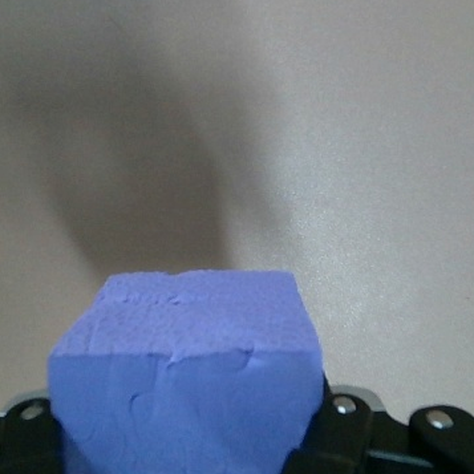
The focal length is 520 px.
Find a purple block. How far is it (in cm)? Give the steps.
Pixel: (186, 379)
Edge pixels: (49, 377), (321, 377)
Apparent size = 321 − 49 = 272 px
Physical size ≈ 5.8 cm
Distance from the camera = focal length × physical size ÷ apparent size = 520 × 5.8 ÷ 272 = 11.1 cm
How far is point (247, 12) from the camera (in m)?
0.238
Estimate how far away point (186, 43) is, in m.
0.239
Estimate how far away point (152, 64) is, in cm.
23.9
